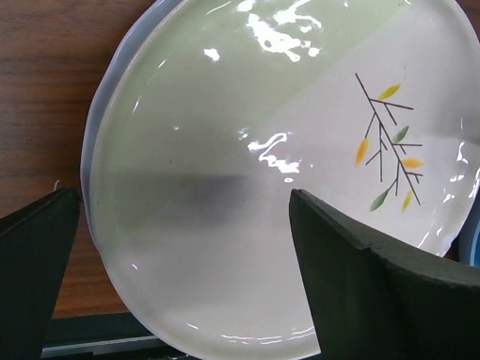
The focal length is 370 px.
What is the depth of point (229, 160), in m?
0.165
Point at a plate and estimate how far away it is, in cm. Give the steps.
Pixel: (322, 70)
Endpoints: (113, 283), (461, 11)
Apparent span = √((461 − 113)² + (283 − 11)²) = 442 px
Real span ≈ 20.1 cm
Distance = focal length × real span / apparent span = 370 × 20.1 / 442 = 16.8 cm
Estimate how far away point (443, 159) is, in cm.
20.1
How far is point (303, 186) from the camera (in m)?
0.180
